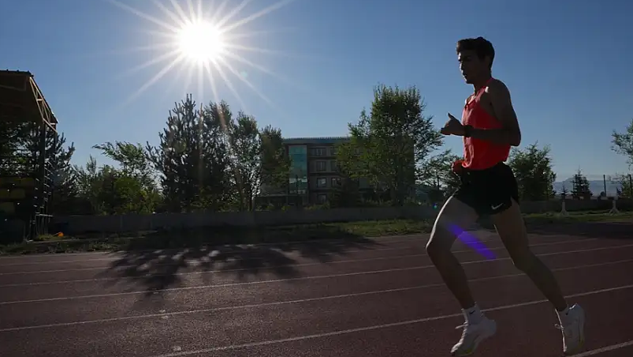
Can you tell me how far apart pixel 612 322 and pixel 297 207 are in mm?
43150

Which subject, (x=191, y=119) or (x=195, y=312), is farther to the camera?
(x=191, y=119)

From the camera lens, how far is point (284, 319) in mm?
5066

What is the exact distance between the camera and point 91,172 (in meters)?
54.3

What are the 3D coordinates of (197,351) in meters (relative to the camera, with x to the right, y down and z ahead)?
(-0.98, 1.42, 3.93)

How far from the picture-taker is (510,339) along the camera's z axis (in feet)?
13.8

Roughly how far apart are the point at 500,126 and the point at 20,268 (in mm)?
10466

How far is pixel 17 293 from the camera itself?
702 centimetres

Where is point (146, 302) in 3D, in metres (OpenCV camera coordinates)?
(-2.19, 1.59, 6.14)

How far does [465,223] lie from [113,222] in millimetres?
28059

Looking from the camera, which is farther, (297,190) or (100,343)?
(297,190)

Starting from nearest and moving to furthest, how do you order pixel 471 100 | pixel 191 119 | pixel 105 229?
pixel 471 100 → pixel 105 229 → pixel 191 119

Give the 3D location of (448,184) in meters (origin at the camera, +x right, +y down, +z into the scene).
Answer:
(13.54, 0.66, 51.96)

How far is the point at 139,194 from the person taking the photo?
45.6m

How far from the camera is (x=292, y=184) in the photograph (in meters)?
74.3

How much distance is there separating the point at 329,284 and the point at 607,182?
59.4 meters

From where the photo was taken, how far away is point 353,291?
678cm

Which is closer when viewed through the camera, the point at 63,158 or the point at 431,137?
the point at 63,158

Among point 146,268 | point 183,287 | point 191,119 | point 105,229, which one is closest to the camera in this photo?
point 183,287

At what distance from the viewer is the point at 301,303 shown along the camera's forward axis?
591cm

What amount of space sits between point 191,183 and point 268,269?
26323 mm

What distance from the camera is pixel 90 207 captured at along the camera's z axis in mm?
38386

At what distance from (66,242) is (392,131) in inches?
1395
